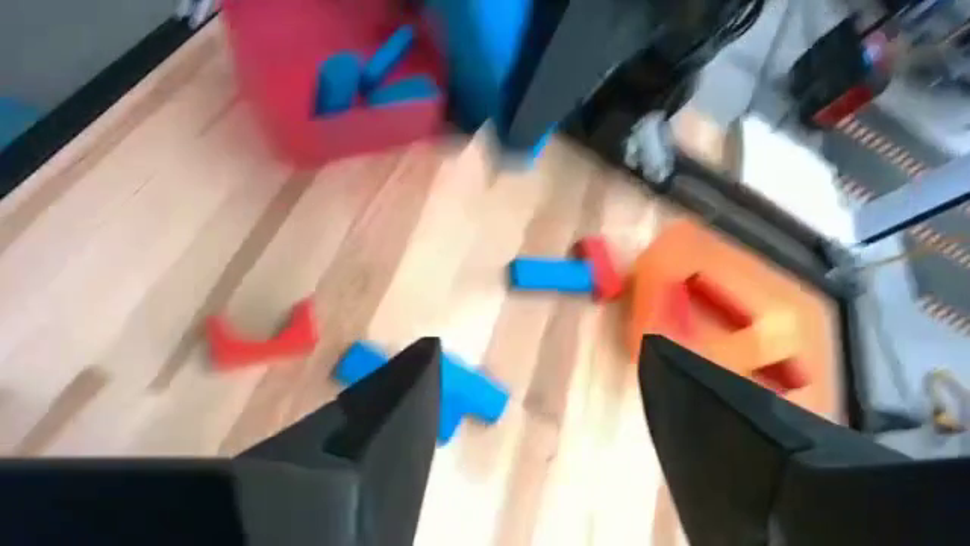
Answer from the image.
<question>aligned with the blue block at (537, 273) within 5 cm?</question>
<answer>nope</answer>
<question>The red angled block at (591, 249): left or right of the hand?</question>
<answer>Confirmed: right.</answer>
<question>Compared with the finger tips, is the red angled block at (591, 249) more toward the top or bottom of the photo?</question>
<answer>The red angled block at (591, 249) is nearer the top of the photo than the finger tips.</answer>
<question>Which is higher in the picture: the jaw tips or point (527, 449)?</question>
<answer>The jaw tips are higher in the picture.</answer>
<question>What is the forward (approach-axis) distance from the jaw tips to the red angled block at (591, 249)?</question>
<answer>The red angled block at (591, 249) is 34.1 cm ahead.</answer>
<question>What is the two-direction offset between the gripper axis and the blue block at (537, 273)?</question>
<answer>The sideways and vertical offset from the gripper's axis to the blue block at (537, 273) is 2.6 cm to the right and 9.0 cm down.</answer>
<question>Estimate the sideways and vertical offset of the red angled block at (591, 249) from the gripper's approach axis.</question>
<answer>The in-plane displacement from the gripper axis to the red angled block at (591, 249) amounts to 8.0 cm to the right and 8.2 cm down.</answer>
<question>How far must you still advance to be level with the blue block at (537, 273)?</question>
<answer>29.9 cm from the fingertips.</answer>
